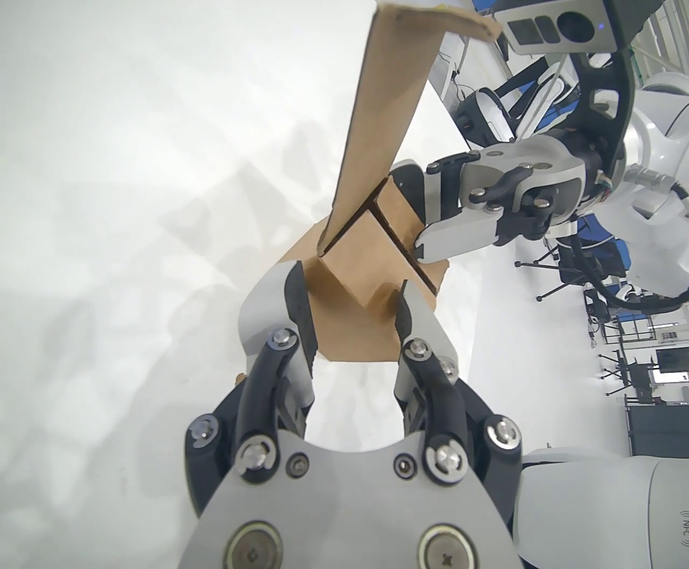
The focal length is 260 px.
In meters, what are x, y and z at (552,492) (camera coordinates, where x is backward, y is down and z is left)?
(-0.358, 0.316, -0.303)

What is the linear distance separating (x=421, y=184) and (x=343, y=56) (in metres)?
0.25

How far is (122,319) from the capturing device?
4.77 inches

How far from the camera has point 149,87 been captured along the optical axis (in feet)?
0.50

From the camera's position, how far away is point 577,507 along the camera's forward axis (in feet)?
1.02

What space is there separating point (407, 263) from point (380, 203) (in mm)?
36

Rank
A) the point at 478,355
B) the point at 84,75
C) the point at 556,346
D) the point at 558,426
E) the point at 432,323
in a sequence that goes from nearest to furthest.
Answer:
the point at 432,323
the point at 84,75
the point at 478,355
the point at 558,426
the point at 556,346

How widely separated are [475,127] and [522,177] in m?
2.55

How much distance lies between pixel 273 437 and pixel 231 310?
0.370 ft

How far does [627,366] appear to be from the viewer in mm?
4058

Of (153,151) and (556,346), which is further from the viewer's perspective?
(556,346)

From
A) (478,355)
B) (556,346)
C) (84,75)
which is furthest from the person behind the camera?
(556,346)

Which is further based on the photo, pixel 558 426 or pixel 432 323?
pixel 558 426

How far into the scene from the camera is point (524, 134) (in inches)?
84.79

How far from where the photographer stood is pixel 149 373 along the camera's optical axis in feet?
0.41

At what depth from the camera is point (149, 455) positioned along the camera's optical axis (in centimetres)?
11.5

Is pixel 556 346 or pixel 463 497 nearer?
pixel 463 497

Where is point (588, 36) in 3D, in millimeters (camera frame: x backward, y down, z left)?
(-99, -113, -107)

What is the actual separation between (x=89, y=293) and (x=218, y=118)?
0.14 meters

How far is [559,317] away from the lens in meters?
3.08

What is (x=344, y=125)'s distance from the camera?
27.2 centimetres

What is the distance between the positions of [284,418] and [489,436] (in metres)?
0.06

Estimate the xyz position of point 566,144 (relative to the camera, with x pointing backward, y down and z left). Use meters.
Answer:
(-0.162, -0.093, -0.143)
